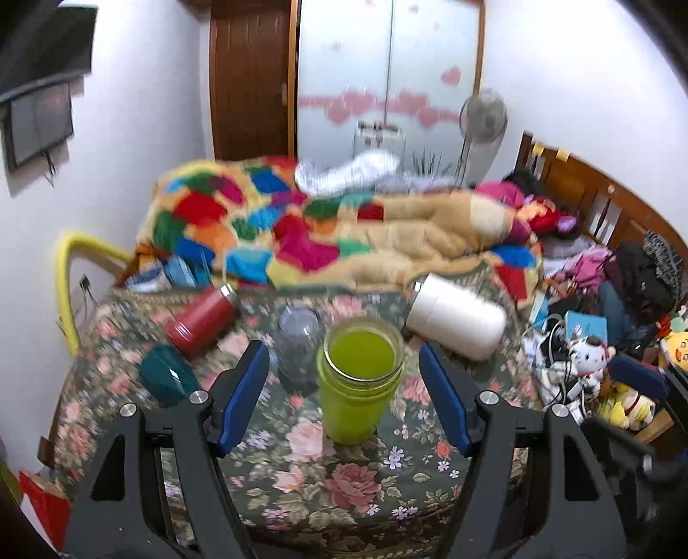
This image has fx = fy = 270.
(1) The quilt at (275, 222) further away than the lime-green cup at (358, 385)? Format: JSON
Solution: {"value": true}
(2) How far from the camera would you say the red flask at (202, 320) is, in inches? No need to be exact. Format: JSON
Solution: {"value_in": 13}
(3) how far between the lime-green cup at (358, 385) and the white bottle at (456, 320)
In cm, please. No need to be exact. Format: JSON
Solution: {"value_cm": 21}
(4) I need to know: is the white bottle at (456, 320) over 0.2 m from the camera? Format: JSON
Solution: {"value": true}
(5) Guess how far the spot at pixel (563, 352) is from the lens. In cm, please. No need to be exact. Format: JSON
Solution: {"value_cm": 46}
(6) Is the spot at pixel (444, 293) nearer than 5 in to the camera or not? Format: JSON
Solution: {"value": false}
